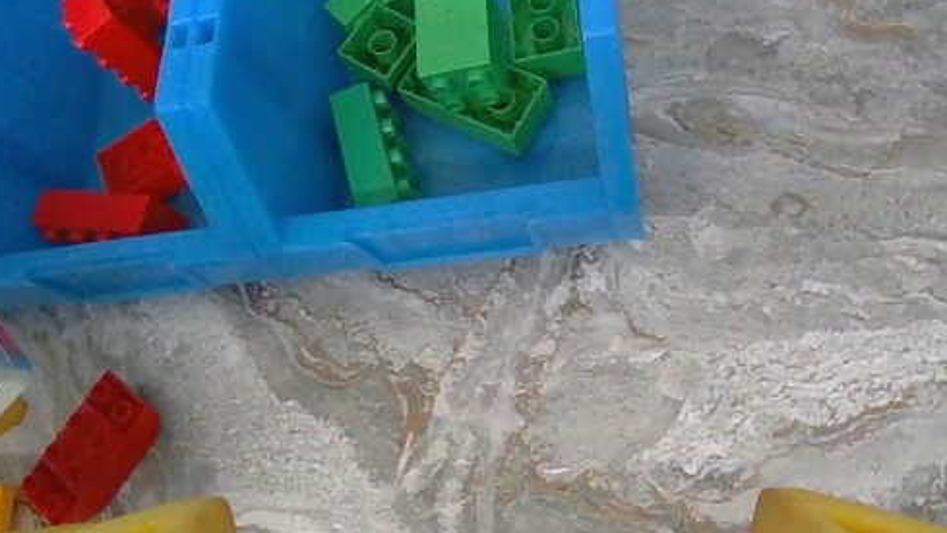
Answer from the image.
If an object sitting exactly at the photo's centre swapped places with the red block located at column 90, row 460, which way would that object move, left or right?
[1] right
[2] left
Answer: 2
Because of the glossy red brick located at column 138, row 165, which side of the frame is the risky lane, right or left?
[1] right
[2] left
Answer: 2
